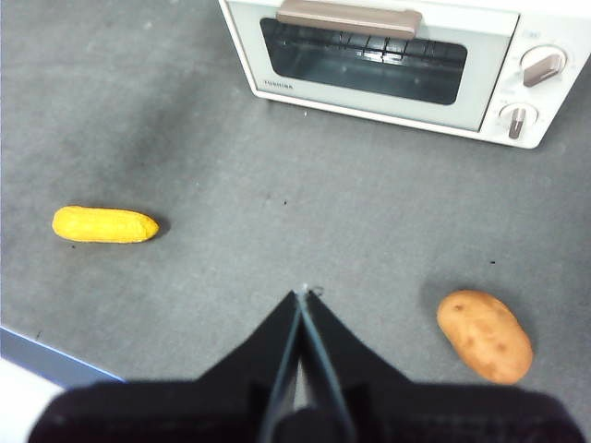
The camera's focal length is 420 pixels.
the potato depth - 37.4 cm
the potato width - 6.3 cm
